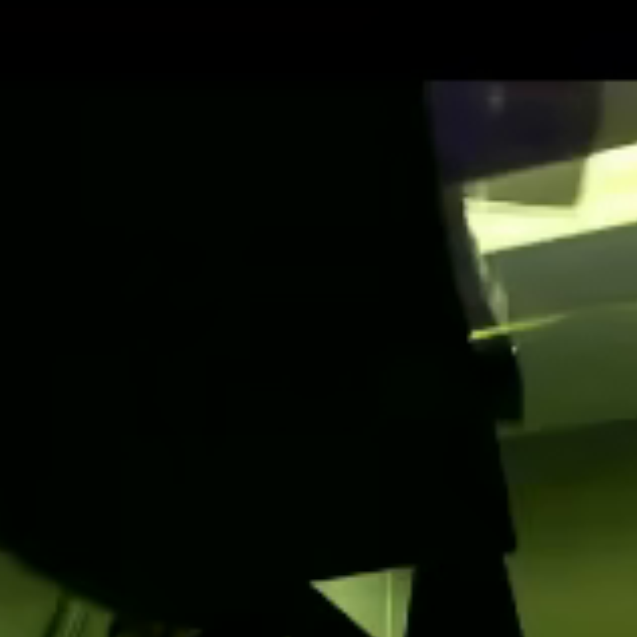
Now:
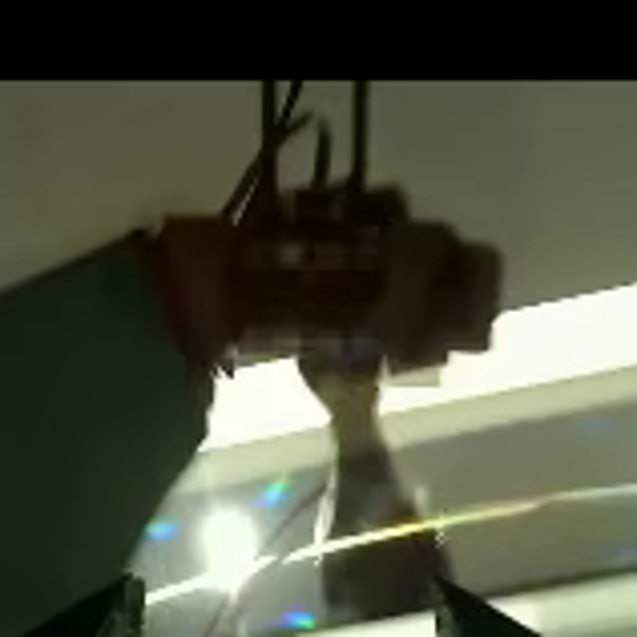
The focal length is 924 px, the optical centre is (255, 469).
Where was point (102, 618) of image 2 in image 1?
on the gripper
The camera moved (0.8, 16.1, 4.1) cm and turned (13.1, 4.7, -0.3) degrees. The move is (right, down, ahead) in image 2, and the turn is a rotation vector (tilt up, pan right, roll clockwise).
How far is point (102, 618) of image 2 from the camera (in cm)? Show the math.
Match in image 1: it moves with the camera, so can't triangulate
Estimated depth ≈ 14.3 cm
